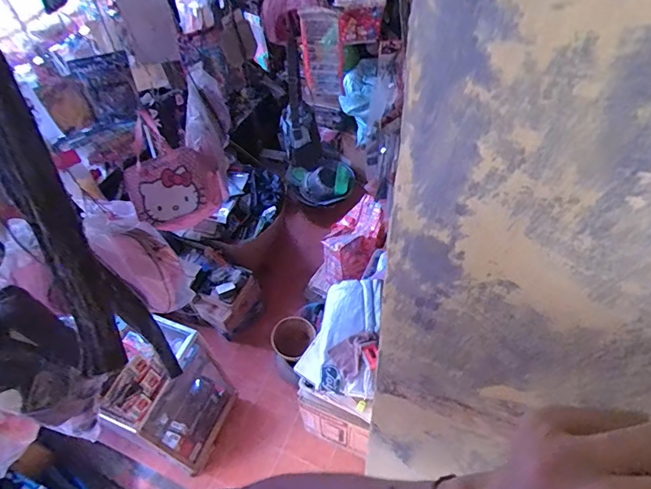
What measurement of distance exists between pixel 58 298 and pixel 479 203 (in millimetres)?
1225

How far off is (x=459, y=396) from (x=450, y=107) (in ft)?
0.674

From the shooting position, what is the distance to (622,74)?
0.104m

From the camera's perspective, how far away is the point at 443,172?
0.149 m

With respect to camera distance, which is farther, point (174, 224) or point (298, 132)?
point (298, 132)

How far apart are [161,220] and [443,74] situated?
1.359 m

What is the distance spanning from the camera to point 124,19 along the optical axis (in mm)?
1779

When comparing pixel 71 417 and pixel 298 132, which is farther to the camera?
pixel 298 132

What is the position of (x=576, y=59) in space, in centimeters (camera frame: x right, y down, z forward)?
(6.0, -4.4, 10.5)

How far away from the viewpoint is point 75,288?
3.685ft

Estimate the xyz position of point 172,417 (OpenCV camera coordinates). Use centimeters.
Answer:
(-72.9, 82.3, 207.9)

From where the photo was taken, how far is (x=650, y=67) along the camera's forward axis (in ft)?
0.330

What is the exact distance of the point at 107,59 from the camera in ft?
5.745

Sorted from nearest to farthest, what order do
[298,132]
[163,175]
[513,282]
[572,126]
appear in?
1. [572,126]
2. [513,282]
3. [163,175]
4. [298,132]

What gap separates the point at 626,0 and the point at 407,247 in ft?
0.362

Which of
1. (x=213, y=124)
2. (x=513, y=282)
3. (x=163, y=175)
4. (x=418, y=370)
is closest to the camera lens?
(x=513, y=282)

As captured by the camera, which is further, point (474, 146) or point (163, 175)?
point (163, 175)

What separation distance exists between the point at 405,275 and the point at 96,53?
1928 millimetres

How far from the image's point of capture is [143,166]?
1.319m

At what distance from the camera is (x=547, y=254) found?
0.156 m

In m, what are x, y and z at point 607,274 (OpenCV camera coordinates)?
(0.098, 0.010, 0.152)

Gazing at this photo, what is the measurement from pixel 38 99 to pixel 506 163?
2152 mm

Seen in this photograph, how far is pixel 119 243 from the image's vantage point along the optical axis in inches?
41.10
